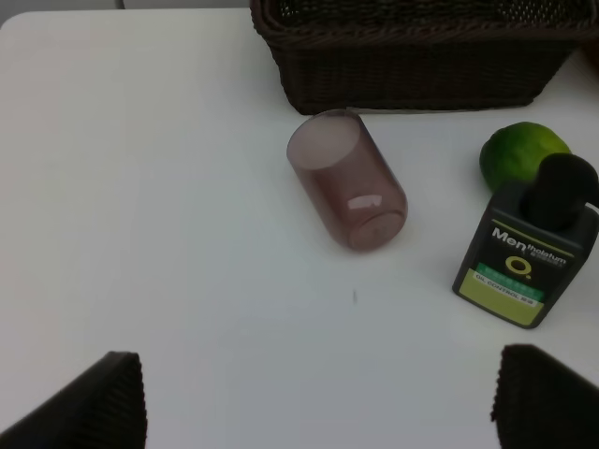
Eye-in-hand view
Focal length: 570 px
In this image, the depth of the dark green black-capped bottle at 529,257 is roughly 34.3 centimetres.
The dark brown basket at 411,65 has a depth from the camera of 48.0 centimetres.
Taking depth into account, the dark green black-capped bottle at 529,257 and the point at 337,165 are 14.8 centimetres apart.
Measured point to point, the green fruit at 521,152 and the mauve cup at 347,182 are 14.2 centimetres apart.
The actual distance between the dark brown basket at 411,65 and the point at 85,94 is close to 30.4 centimetres.
The mauve cup at 347,182 sits 40.8 centimetres from the camera.
In camera coordinates, the point at 403,141 has a depth of 51.5 centimetres.
Depth comparison of the point at 85,94 and the green fruit at 521,152: the farther is the point at 85,94.
